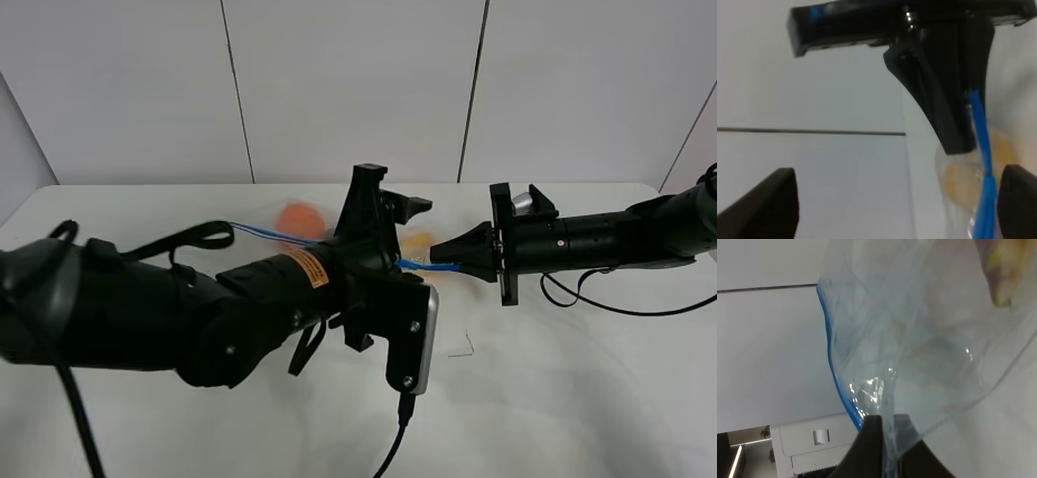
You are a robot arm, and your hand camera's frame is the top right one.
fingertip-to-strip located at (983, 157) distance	0.114 m
